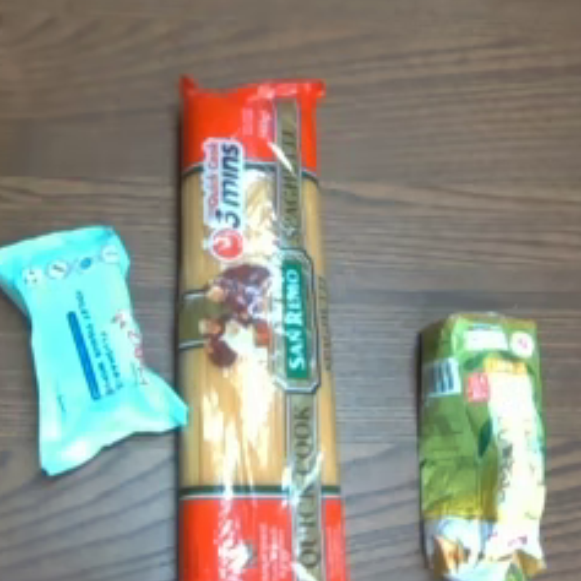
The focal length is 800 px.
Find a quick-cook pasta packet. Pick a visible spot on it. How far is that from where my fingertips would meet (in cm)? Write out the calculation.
Where the fingertips would meet: at (232, 509), depth ≈ 9.5 cm
Quick-cook pasta packet: at (263, 535), depth ≈ 38.6 cm
Forward = object depth - fingertip depth = 38.6 - 9.5 = 29.1 cm
Right of the fingertips ≈ 1.2 cm
Down from the fingertips ≈ 11.6 cm
Total distance = √(forward² + right² + down²) = √(29.1² + 1.2² + 11.6²) = 31.3 cm
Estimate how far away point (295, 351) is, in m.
0.425
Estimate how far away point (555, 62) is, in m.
0.568
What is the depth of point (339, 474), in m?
0.414
